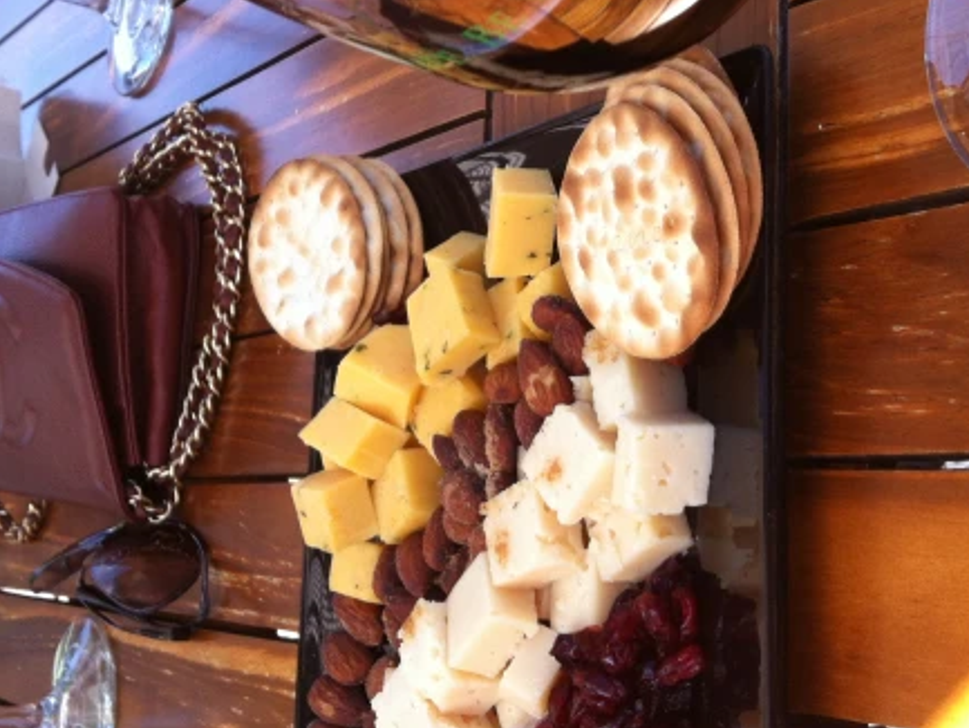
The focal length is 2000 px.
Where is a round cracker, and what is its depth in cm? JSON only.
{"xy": [638, 231], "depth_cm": 53.3}
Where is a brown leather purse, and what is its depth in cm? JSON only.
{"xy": [83, 337], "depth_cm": 73.6}
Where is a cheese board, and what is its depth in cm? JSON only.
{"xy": [580, 484], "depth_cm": 53.3}
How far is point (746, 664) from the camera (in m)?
0.501
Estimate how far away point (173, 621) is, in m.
0.729
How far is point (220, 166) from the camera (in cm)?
75.7
